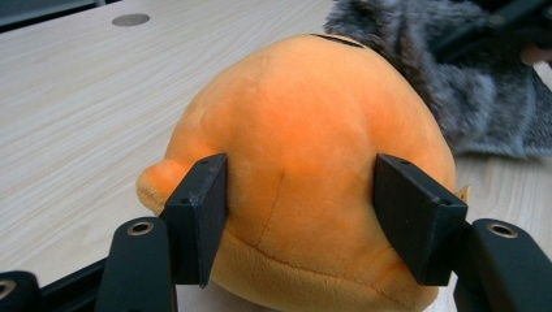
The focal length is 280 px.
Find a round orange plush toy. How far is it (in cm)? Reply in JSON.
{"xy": [306, 111], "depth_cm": 8.7}
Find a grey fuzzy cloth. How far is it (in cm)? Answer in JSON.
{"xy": [481, 98], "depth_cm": 15.4}
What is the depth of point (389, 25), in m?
0.146
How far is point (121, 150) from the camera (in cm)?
20.9
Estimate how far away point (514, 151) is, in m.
0.184
